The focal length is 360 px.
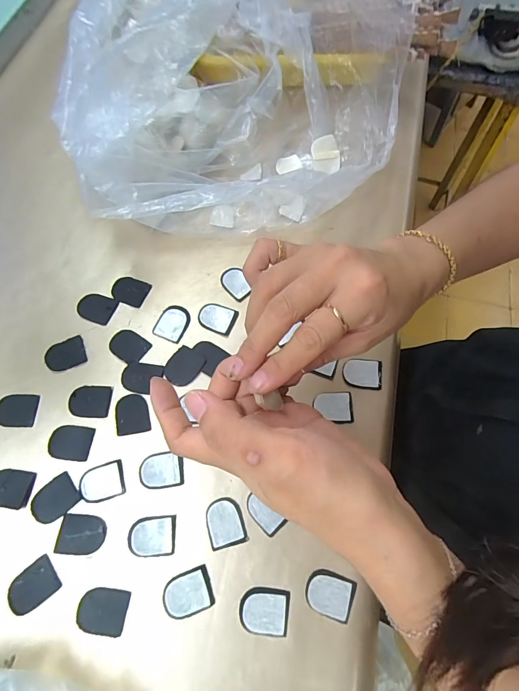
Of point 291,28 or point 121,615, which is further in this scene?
point 291,28

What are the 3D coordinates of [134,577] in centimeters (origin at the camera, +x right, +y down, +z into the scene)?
(-9.2, 17.0, 26.3)

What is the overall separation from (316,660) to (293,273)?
26.2 centimetres

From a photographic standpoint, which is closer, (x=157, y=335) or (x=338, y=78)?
(x=157, y=335)

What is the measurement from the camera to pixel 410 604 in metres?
0.157

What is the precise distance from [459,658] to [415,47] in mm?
523

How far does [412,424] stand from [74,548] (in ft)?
1.111

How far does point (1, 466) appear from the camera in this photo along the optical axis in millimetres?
288

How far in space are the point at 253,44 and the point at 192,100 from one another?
0.352ft

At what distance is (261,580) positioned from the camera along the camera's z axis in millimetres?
263

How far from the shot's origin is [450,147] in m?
1.459

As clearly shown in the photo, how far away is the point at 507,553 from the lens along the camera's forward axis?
0.176m

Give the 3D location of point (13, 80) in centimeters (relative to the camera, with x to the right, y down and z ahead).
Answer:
(-31.0, -33.5, 45.4)

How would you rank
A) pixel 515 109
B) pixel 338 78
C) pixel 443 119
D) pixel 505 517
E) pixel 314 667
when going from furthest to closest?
pixel 443 119, pixel 515 109, pixel 338 78, pixel 505 517, pixel 314 667

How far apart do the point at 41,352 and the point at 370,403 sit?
0.966 feet

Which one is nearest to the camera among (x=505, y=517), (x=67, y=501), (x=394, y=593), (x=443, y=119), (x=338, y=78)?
(x=394, y=593)

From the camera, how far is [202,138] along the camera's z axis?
363 millimetres

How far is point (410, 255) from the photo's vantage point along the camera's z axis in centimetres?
24.8

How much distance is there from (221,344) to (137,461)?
12.0cm

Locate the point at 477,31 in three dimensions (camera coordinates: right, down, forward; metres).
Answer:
(0.417, -0.601, 0.689)

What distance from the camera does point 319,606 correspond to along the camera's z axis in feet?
0.844

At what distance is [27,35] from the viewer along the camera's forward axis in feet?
1.573

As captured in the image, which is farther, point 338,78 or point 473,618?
point 338,78
